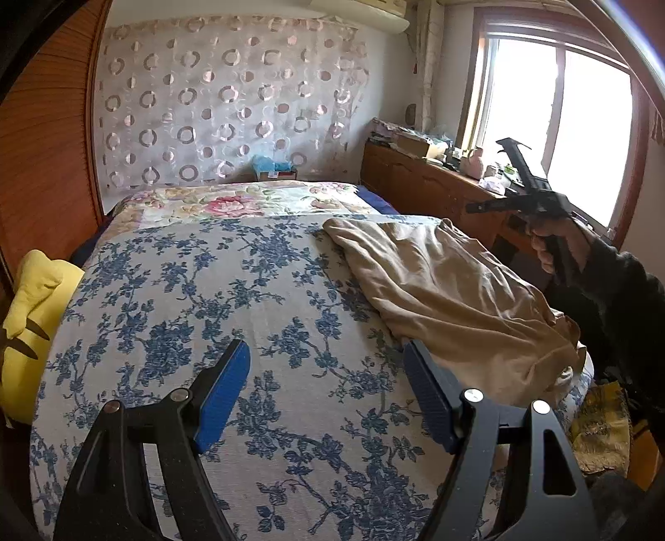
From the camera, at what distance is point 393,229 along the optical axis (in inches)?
15.90

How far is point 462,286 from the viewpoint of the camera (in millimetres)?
308

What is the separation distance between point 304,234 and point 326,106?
190.1cm

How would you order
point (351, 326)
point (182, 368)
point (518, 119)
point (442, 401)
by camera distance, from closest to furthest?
point (442, 401) < point (182, 368) < point (351, 326) < point (518, 119)

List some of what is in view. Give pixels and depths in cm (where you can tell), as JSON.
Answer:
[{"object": "yellow plush", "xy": [38, 300]}, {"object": "wooden wardrobe", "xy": [46, 158]}, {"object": "beige garment", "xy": [453, 291], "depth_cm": 29.5}]

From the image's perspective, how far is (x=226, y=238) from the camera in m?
0.327

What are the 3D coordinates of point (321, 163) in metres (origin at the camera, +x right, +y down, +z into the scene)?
(-0.047, -0.987, 2.005)

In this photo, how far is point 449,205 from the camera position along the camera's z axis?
1474 mm

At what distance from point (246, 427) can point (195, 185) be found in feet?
6.502

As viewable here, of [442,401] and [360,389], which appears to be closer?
[442,401]

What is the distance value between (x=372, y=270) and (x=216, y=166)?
6.060ft

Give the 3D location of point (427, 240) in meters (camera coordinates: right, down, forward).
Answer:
(0.167, -0.067, 0.400)

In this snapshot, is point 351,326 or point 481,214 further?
point 481,214

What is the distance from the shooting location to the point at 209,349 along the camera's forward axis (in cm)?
18.8

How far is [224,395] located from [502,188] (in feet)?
5.637

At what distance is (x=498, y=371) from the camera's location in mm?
196

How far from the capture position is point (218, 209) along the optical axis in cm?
96.2

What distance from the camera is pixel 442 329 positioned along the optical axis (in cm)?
23.4
